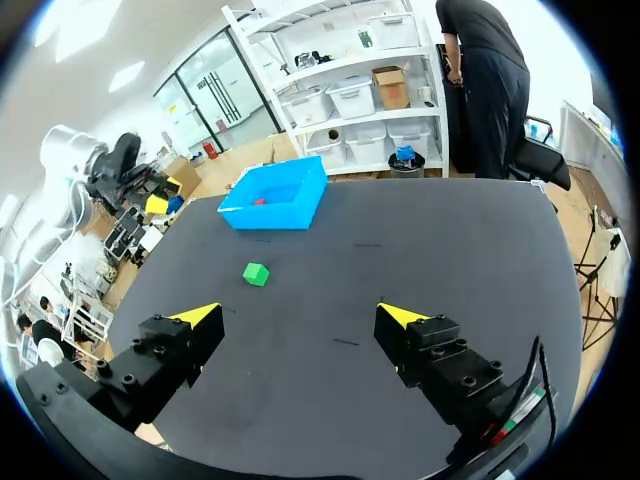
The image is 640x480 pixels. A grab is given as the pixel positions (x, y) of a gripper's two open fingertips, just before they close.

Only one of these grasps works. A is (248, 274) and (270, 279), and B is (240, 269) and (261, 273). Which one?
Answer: A

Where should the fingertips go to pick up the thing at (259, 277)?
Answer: [[242, 292], [273, 259]]

